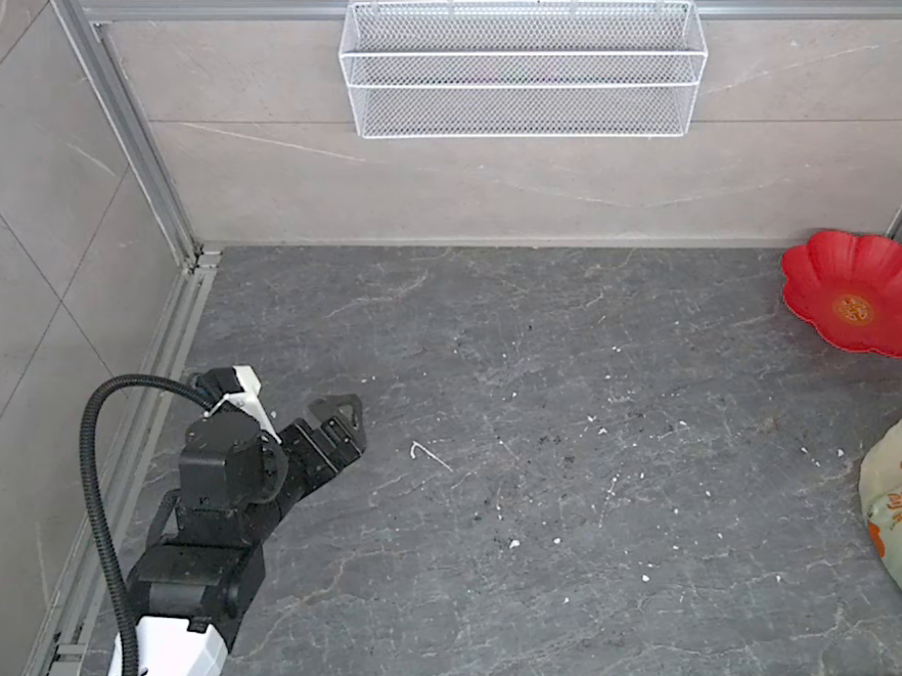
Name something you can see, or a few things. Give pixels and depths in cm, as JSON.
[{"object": "red flower-shaped plastic bowl", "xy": [861, 293], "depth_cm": 116.8}, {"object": "white wire mesh basket", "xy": [568, 78], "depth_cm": 95.7}]
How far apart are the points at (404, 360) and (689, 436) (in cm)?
41.8
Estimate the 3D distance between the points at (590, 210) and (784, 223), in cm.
32.5
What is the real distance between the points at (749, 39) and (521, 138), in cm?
33.9
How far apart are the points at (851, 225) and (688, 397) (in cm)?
46.3
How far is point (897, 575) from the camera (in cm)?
85.7
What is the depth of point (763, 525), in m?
0.93
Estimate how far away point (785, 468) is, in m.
0.98
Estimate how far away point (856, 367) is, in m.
1.09
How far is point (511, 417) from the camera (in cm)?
102.9
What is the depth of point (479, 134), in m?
1.10
